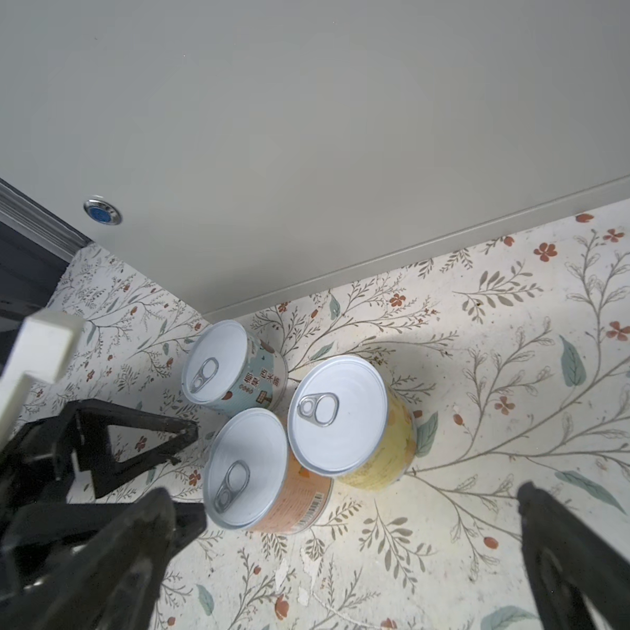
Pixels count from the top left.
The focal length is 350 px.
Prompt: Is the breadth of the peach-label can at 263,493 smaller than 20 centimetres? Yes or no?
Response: Yes.

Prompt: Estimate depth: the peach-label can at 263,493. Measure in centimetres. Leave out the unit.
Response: 23

